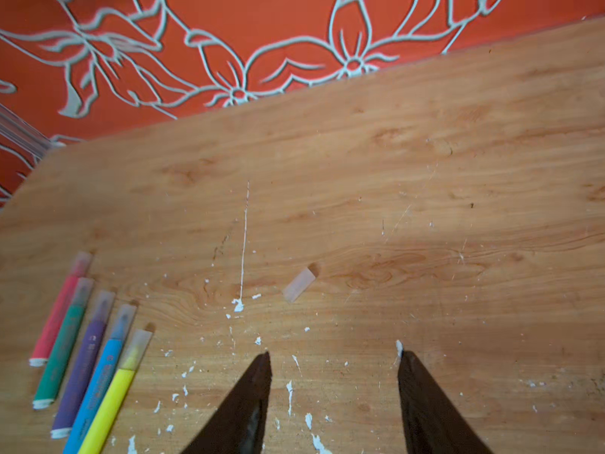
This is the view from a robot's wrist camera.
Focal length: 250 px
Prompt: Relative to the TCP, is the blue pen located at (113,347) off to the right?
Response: No.

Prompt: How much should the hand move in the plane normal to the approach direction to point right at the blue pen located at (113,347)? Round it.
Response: The alignment correction needed for the blue pen located at (113,347) in the gripper's own frame is 9 in left and 6 in down.

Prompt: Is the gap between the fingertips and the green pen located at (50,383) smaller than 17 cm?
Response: No.

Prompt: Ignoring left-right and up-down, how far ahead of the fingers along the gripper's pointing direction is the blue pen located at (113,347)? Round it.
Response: Along where the gripper points, the separation between its tips and the blue pen located at (113,347) is 5 in.

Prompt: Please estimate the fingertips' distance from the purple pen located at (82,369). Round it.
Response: The purple pen located at (82,369) is located 13 in from the end effector's fingertips.

